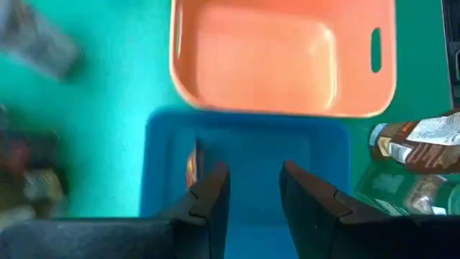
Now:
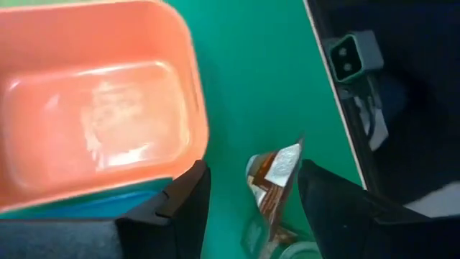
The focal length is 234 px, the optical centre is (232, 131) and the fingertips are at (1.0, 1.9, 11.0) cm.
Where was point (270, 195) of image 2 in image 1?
[419, 151]
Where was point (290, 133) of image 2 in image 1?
[413, 112]
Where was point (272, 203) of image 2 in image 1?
[426, 156]
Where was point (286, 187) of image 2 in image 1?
[450, 144]
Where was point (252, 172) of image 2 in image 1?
[387, 134]
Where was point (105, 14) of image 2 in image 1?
out of view
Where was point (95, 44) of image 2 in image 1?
out of view
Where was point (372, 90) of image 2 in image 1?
out of view
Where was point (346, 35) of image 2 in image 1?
out of view
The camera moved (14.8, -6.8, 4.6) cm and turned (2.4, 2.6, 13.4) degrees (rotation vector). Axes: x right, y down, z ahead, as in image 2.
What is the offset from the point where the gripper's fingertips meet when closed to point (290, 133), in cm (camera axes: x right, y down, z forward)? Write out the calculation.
Same point in image 1: (413, 112)
Lens distortion: small
With the camera's turn undone = (413, 112) rotated by (-2.4, -2.6, -13.4) degrees = (388, 84)
Shift in x = 388 − 290 = 98 px
Pixels from centre = 388 − 232 = 156 px
Depth = (focal length × move right − pixels from centre × move ahead) / shift = (234 × 14.8 − 156 × 4.6) / 98 = (3463.2 − 717.6) / 98 = 2745.6 / 98 = 28.0 cm
Right of the camera ≈ 7.1 cm
Down from the camera ≈ 0.2 cm
Offset = (right, down, depth) − fingertips = (7.1, 0.2, 28.0) − (1.0, 1.9, 11.0) = (6.1, -1.7, 17.0) cm
Between the fingers? no
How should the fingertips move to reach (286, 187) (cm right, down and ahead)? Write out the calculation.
Same point in image 1: (450, 144)
Lens distortion: small
With the camera's turn undone = (450, 144) rotated by (-2.4, -2.6, -13.4) degrees = (429, 105)
Shift in x = 429 − 286 = 143 px
Pixels from centre = 429 − 232 = 197 px
Depth = (focal length × move right − pixels from centre × move ahead) / shift = (234 × 14.8 − 197 × 4.6) / 143 = (3463.2 − 906.2) / 143 = 2557 / 143 = 17.9 cm
Right of the camera = (x − centre x) × depth / focal length = (286 − 232) × 17.9 / 234 = 4.1 cm
Down from the camera = (y − centre y) × depth / focal length = (187 − 131) × 17.9 / 234 = 4.3 cm
Offset = (right, down, depth) − fingertips = (4.1, 4.3, 17.9) − (1.0, 1.9, 11.0) = (3.1, 2.4, 6.9) cm
Between the fingers? no
